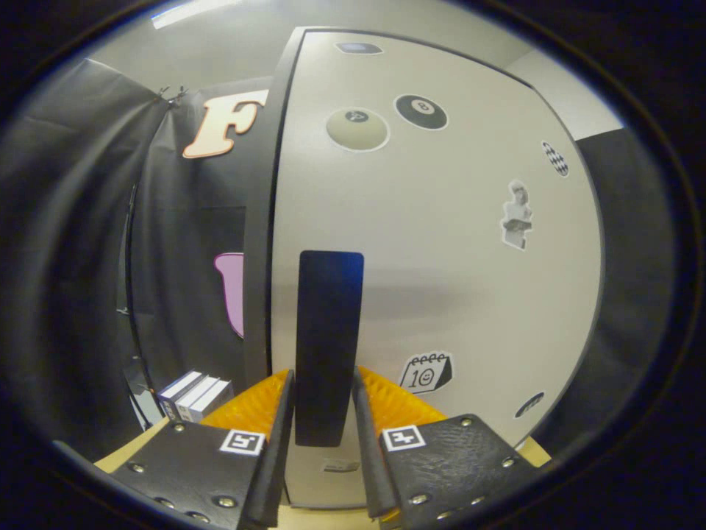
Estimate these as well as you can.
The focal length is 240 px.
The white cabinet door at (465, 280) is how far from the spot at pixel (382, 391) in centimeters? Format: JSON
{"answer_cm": 10.0}
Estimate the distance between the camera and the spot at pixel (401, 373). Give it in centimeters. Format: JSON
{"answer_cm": 14.8}
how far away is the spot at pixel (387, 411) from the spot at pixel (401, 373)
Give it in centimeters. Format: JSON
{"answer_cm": 7.1}
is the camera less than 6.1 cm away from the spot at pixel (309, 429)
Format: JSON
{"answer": false}
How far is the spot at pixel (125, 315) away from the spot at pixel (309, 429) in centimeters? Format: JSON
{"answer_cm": 68.8}
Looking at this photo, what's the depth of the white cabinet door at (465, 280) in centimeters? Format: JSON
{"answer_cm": 15.3}
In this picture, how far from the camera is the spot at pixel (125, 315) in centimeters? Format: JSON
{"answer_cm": 43.0}
